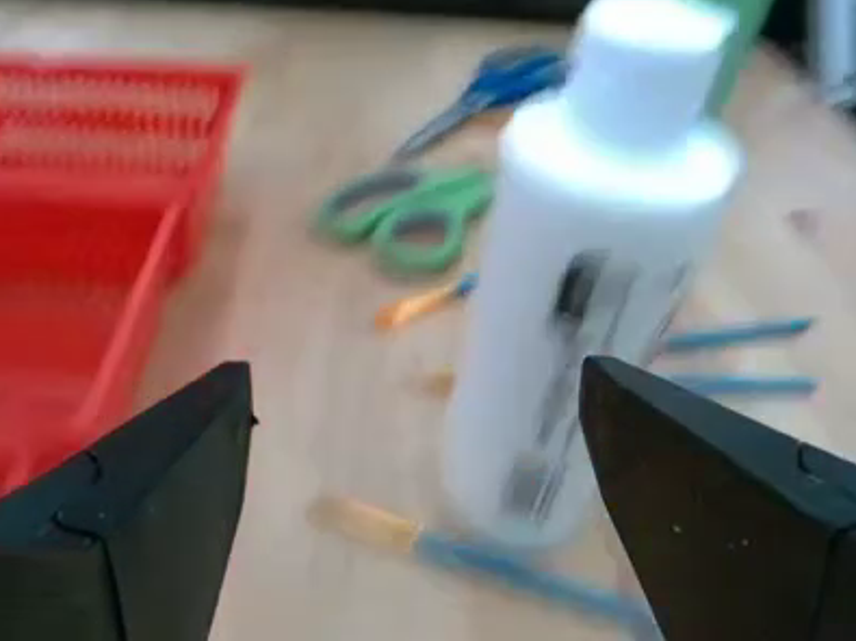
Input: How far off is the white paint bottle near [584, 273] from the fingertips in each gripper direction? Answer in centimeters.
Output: 4.1 cm to the right, then 0.1 cm up, then 4.4 cm forward
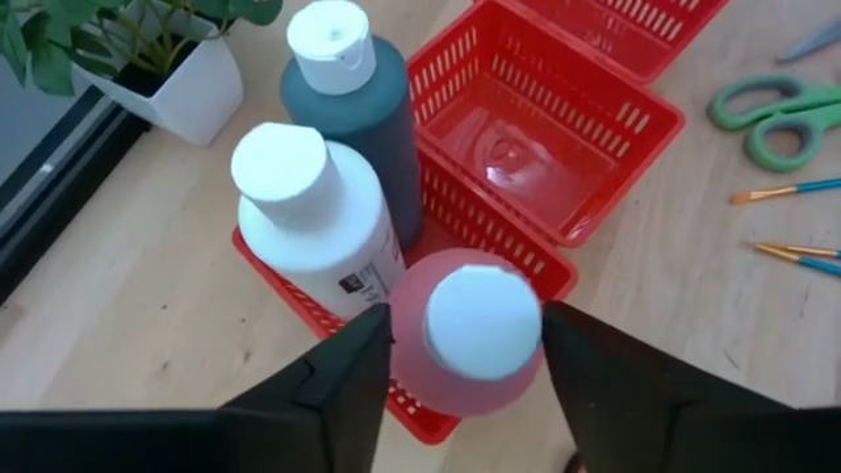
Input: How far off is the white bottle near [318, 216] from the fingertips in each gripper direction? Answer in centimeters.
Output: 4.2 cm to the left, then 1.8 cm up, then 2.8 cm forward
